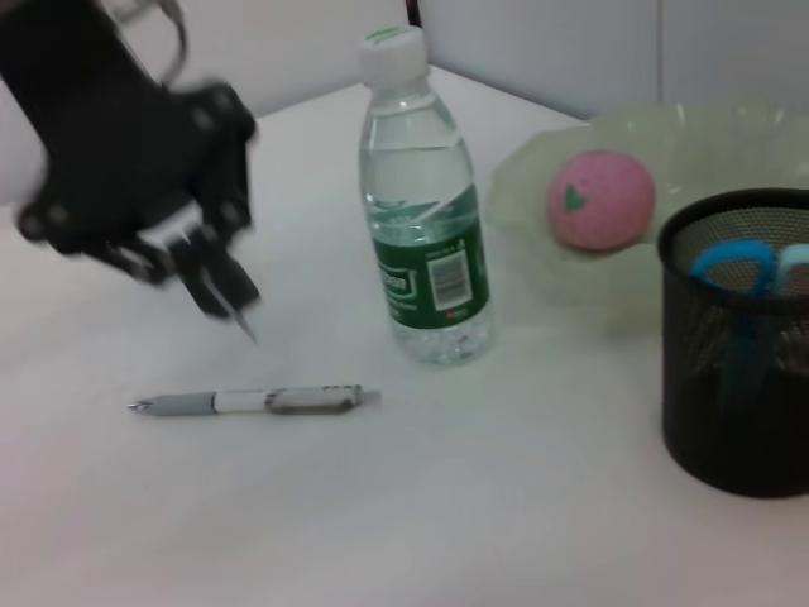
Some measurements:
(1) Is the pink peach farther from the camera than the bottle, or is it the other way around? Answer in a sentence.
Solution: Out of the pink peach and the bottle, the one further from the camera is the pink peach.
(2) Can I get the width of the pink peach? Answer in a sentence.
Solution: From the image, the width of the pink peach is estimated at 2.6 in.
